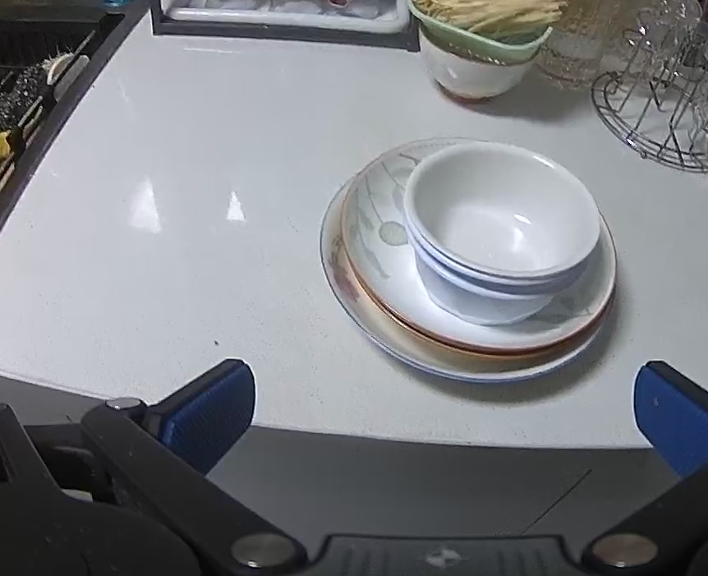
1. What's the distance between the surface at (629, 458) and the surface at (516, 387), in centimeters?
approximately 9.1 cm
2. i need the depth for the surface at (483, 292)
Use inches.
approximately 13.3 in
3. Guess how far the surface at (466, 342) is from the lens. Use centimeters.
approximately 34.5 cm
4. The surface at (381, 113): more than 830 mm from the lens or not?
no
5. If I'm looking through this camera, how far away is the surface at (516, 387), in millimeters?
approximately 379 mm
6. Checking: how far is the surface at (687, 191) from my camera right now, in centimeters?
approximately 51.1 cm
